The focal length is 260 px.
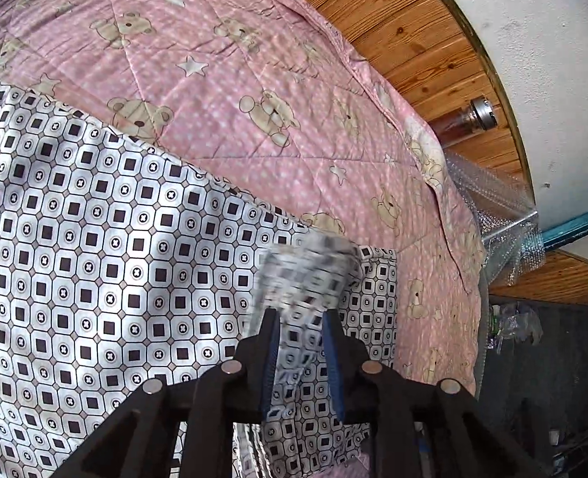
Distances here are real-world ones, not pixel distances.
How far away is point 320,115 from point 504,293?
59.09 inches

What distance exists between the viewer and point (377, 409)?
0.061m

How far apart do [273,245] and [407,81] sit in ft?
1.456

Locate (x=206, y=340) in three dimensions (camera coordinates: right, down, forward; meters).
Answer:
(-0.052, 0.059, 0.140)

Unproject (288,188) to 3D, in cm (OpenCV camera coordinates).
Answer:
(-0.4, -4.1, 21.1)

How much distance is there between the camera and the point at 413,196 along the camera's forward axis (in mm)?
364

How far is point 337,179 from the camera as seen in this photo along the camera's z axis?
25.4 centimetres

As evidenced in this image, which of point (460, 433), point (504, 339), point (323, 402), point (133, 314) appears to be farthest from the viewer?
point (504, 339)

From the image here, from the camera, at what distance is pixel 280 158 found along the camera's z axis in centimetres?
21.1

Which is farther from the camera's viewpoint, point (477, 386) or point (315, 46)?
point (477, 386)

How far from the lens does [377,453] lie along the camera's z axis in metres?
0.045

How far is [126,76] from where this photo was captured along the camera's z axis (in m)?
0.137

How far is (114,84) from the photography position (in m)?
0.130

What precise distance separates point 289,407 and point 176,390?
0.123m

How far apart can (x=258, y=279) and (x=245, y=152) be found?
9.6cm

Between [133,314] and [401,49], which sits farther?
[401,49]

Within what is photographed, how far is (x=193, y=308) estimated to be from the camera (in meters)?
0.140

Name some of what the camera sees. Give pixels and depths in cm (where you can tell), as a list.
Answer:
- pink teddy-bear quilt (233, 74): 20.0 cm
- black-and-white patterned garment (83, 253)
